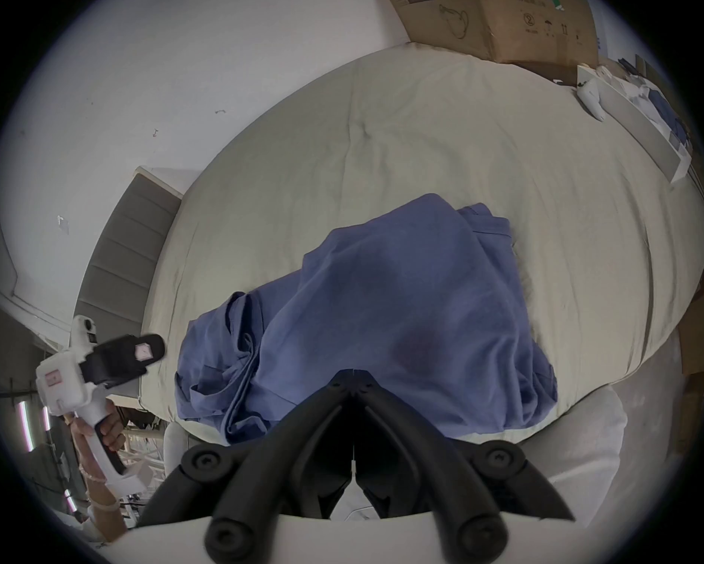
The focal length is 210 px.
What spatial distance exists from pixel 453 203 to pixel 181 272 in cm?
60.7

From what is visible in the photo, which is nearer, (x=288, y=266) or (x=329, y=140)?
(x=288, y=266)

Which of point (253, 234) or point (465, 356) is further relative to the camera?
point (253, 234)

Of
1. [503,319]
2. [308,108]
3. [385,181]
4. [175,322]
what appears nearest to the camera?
[503,319]

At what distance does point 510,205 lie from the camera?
154 millimetres

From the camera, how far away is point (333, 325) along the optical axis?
174mm

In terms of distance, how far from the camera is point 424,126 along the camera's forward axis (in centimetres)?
23.4

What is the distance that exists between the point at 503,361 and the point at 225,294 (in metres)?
0.356

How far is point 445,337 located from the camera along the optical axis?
13.6 centimetres

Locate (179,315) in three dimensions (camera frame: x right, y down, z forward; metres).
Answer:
(-0.391, 0.076, 0.373)

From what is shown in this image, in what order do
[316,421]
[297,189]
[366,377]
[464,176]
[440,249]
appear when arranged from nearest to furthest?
1. [316,421]
2. [366,377]
3. [440,249]
4. [464,176]
5. [297,189]

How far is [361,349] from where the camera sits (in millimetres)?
158

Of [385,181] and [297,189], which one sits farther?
[297,189]

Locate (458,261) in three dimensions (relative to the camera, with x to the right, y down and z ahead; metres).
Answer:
(0.079, -0.015, 0.144)

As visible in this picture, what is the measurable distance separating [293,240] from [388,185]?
0.440 ft

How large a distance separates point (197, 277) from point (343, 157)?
0.374m

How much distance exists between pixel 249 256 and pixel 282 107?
718 mm

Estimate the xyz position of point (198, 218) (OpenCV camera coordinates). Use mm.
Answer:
(-473, -197, 524)

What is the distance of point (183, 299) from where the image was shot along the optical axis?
15.10 inches

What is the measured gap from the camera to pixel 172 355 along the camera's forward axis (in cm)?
34.2

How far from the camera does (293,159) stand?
34.8 centimetres

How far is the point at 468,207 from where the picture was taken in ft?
0.553

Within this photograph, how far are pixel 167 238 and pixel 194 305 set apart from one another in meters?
0.766
